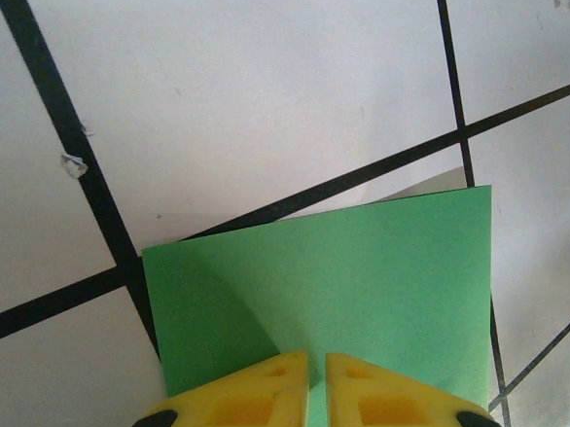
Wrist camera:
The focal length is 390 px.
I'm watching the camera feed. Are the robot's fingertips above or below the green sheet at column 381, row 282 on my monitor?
below

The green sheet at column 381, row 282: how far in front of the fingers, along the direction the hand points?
approximately 0.018 m

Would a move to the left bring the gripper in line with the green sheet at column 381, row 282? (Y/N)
N

